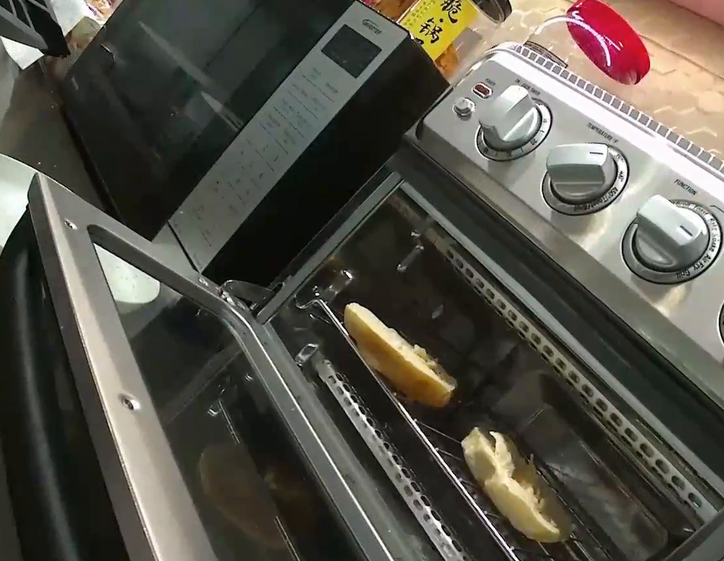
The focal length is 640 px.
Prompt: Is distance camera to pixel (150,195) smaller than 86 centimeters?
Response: yes

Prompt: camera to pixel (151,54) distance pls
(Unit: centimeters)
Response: 73.0 centimeters

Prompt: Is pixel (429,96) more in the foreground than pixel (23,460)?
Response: no

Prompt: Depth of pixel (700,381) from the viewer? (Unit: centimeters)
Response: 28.5 centimeters

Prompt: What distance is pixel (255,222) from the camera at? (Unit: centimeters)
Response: 51.7 centimeters

